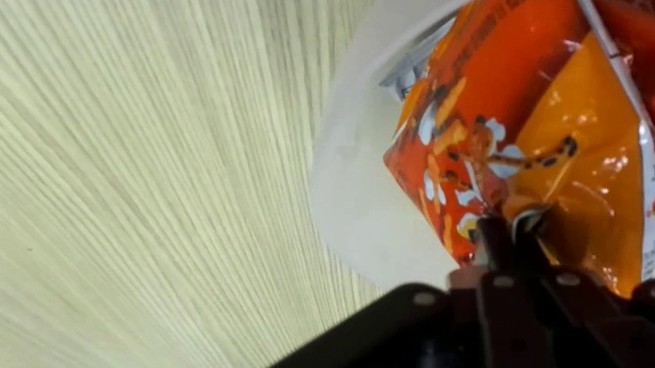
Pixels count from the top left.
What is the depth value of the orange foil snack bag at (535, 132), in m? 0.137 meters.
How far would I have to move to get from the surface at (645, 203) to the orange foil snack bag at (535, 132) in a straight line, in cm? 3.2 centimeters.
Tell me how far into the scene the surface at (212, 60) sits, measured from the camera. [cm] 25.7 centimeters.
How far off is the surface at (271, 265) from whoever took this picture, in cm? 41.3 centimeters.
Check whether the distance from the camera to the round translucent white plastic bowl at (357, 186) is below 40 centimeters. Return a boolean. True
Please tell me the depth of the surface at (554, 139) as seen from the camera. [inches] 5.3 inches.
